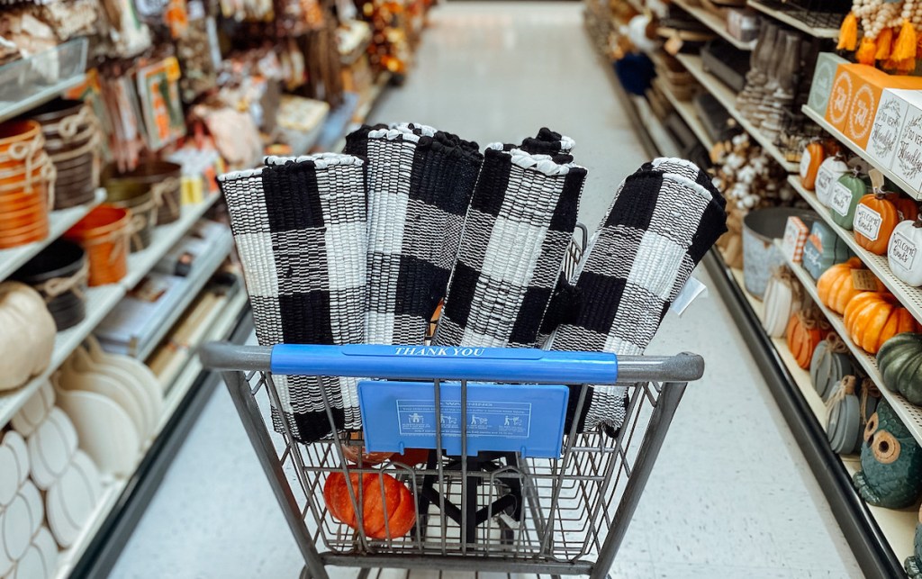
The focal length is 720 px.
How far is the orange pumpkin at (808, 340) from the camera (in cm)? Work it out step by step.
Edges: (823, 315), (796, 363)
Real size ≈ 18.5 cm
Size in pixels = √((823 − 796)² + (363 − 315)²) = 55 px
Distance = focal length × real size ÷ size in pixels = 720 × 18.5 ÷ 55 = 242.2 cm
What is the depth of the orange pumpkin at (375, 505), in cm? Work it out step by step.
Edges: (325, 505), (415, 505)
Real size ≈ 14.8 cm
Size in pixels = 415 − 325 = 90 px
Distance = focal length × real size ÷ size in pixels = 720 × 14.8 ÷ 90 = 118.4 cm
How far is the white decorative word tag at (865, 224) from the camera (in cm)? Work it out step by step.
Edges: (871, 208), (864, 237)
Real size ≈ 8.1 cm
Size in pixels = √((871 − 864)² + (237 − 208)²) = 30 px
Distance = focal length × real size ÷ size in pixels = 720 × 8.1 ÷ 30 = 194.4 cm
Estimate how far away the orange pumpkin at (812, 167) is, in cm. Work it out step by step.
Edges: (821, 142), (805, 189)
Real size ≈ 16.8 cm
Size in pixels = √((821 − 805)² + (189 − 142)²) = 50 px
Distance = focal length × real size ÷ size in pixels = 720 × 16.8 ÷ 50 = 241.9 cm
